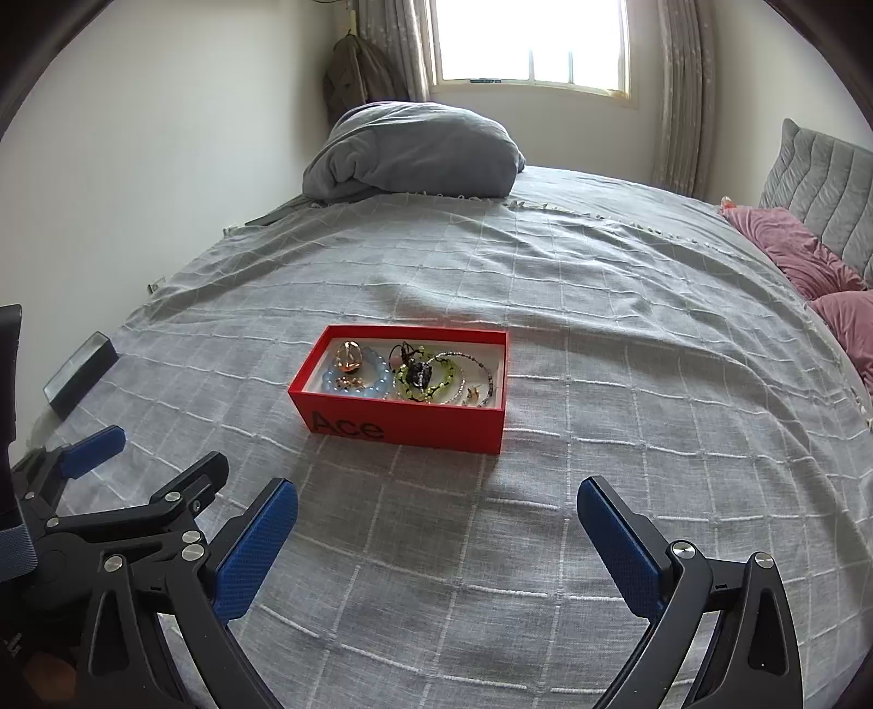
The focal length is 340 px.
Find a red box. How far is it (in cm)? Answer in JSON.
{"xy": [474, 429], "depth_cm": 25.3}
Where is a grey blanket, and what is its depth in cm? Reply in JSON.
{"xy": [671, 367], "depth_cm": 32.6}
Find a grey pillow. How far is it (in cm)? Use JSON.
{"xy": [392, 146], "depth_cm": 69.8}
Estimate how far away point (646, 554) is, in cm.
6.5
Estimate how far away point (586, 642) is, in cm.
16.0
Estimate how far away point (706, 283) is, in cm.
48.7
